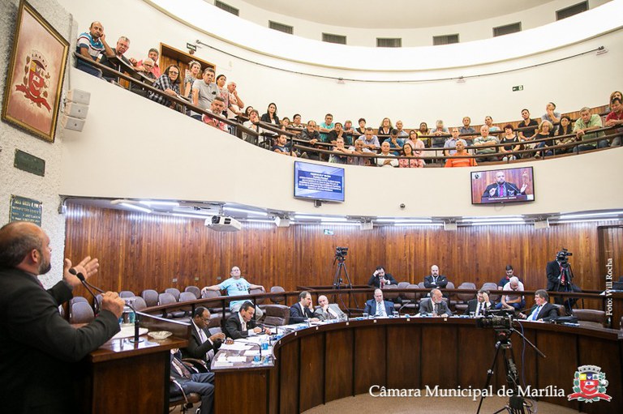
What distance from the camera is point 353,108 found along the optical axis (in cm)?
1370

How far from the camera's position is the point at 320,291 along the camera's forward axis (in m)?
9.48

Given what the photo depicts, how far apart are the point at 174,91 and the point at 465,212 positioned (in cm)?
718

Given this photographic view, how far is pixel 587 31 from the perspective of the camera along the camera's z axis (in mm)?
11656

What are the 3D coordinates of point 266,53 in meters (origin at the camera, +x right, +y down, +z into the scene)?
(-1.37, -4.67, 12.59)

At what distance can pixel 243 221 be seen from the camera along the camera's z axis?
1088 cm

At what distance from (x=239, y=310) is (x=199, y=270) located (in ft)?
14.6

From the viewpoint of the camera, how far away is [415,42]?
1423 centimetres

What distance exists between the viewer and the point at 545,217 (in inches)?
392

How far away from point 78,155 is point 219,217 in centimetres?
298

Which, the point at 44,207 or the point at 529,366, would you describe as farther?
the point at 529,366

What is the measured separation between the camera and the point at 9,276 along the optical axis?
1829mm

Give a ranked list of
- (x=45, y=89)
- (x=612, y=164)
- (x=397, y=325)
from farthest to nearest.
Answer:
(x=612, y=164), (x=397, y=325), (x=45, y=89)

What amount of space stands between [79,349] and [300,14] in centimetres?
1355

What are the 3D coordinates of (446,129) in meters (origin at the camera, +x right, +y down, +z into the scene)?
(4.27, -2.46, 13.07)

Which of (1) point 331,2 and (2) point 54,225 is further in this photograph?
(1) point 331,2

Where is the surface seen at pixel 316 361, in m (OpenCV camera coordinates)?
(0.08, 2.28, 6.09)

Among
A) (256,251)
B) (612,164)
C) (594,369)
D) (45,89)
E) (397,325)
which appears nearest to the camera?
(45,89)

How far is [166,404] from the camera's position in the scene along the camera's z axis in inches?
91.4

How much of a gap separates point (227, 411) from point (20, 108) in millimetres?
3214

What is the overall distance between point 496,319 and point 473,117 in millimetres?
10292

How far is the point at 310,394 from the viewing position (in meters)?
5.90
